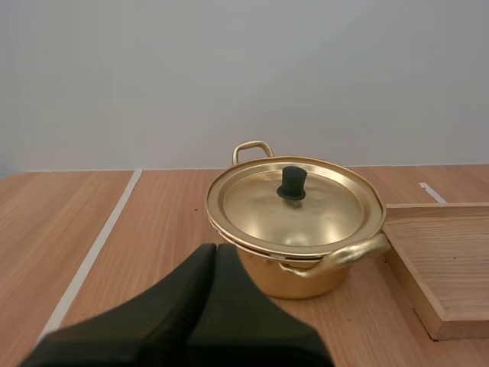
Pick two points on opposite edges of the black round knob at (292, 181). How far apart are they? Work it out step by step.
Physical size: about 3.1 cm
Edge pixels: (291, 199), (293, 166)
Size in pixels = sqrt((293 - 291)^2 + (199 - 166)^2) = 33 px
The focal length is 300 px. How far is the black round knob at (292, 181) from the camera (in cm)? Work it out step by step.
Depth = focal length * physical size / size in pixels = 300 * 3.1 / 33 = 28.2 cm
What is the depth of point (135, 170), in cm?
48.7
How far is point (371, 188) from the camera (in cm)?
29.9
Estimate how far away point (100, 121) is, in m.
0.447
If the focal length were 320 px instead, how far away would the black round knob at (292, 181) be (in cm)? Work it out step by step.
Depth = focal length * physical size / size in pixels = 320 * 3.1 / 33 = 30.1 cm
